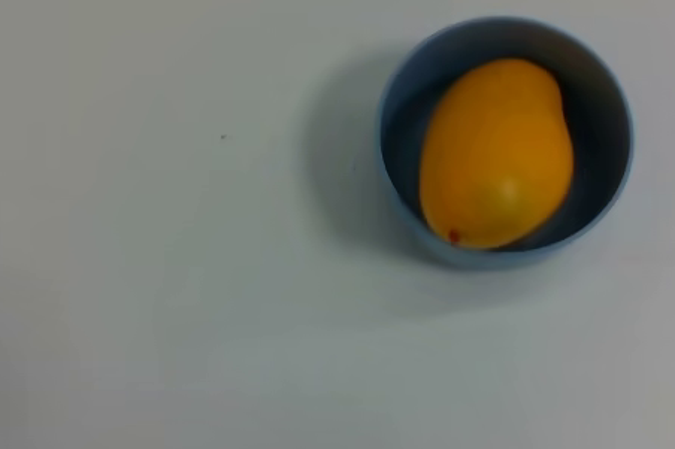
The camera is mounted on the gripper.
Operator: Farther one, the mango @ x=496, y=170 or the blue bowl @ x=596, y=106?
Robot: blue bowl
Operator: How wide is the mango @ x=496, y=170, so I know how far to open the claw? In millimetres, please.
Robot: 63
